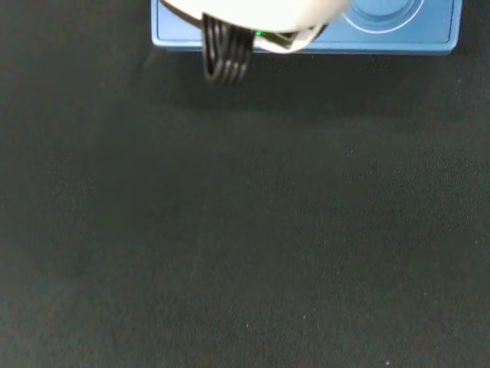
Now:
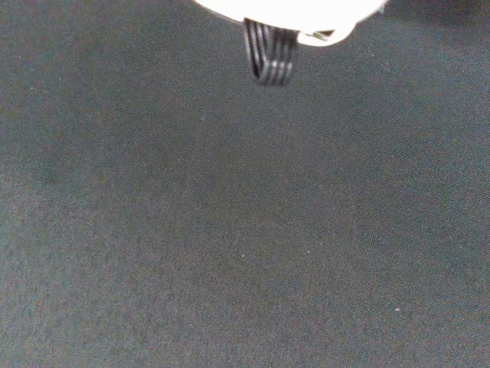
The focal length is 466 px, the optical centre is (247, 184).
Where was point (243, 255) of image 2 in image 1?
[247, 325]
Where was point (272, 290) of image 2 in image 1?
[275, 355]
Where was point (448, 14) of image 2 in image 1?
[396, 108]
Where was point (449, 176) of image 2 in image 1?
[415, 240]
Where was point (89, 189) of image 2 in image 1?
[111, 278]
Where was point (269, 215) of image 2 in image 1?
[266, 287]
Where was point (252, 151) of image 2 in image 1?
[247, 232]
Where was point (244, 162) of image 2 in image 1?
[242, 243]
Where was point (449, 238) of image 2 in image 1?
[424, 294]
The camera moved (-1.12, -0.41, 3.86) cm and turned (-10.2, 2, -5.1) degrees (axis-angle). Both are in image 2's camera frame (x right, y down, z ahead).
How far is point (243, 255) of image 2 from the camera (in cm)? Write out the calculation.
Same point in image 1: (247, 325)
Lens distortion: small
Without the rotation = (247, 325) rotated by (10.2, -2, 5.1) degrees = (223, 237)
Disparity in x = 223 - 243 = -20 px
Pixels from centre = 223 - 247 = -24 px
Depth = (focal length * move right - pixels from centre * move ahead) / disparity = (466 * (-1.12) - (-24) * 3.86) / (-20) = (-521.92 - (-92.64)) / (-20) = -429.28 / (-20) = 21.5 cm
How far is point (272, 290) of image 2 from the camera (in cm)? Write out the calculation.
Same point in image 1: (275, 355)
Lens distortion: small
Without the rotation = (275, 355) rotated by (10.2, -2, 5.1) degrees = (247, 267)
Disparity in x = 247 - 272 = -25 px
Pixels from centre = 247 - 247 = 0 px
Depth = (focal length * move right - pixels from centre * move ahead) / disparity = (466 * (-1.12) - 0 * 3.86) / (-25) = (-521.92 - 0) / (-25) = -521.92 / (-25) = 20.9 cm
